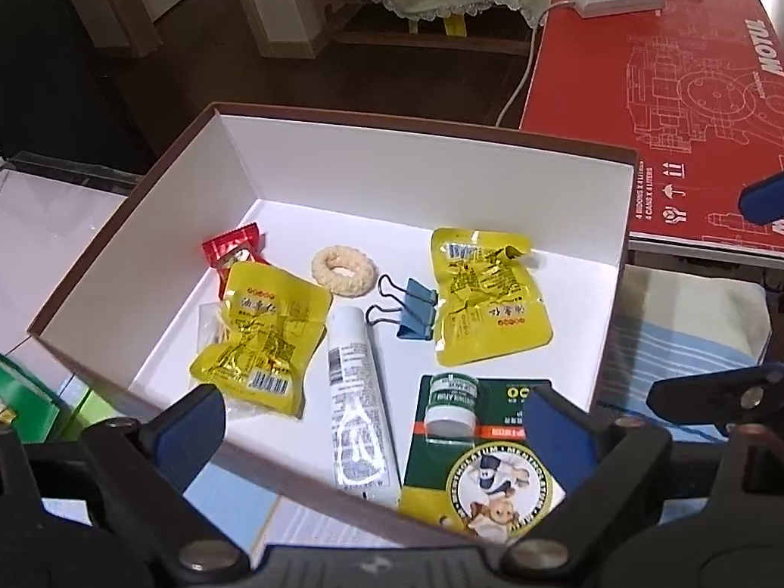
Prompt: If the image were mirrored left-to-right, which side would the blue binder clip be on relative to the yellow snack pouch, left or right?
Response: Left.

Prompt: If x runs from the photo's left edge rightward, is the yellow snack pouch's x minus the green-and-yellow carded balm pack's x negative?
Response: Yes.

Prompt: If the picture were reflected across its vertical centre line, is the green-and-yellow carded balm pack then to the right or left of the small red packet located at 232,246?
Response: Left.

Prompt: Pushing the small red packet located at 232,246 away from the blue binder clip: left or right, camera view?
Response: Left.

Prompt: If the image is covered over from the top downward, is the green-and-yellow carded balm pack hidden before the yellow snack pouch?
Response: No.

